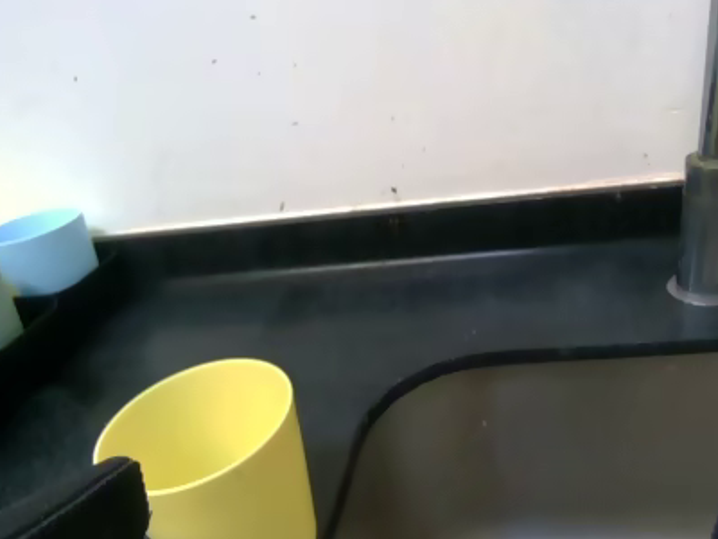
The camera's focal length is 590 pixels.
<question>If something struck the yellow cup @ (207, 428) on its left as seen in the photo, would the yellow cup move toward the middle or the edge of the frame?</question>
<answer>the middle</answer>
<question>Which gripper side, left or right, should face the yellow cup for a sideways push, as the camera sees it?</question>
<answer>left</answer>
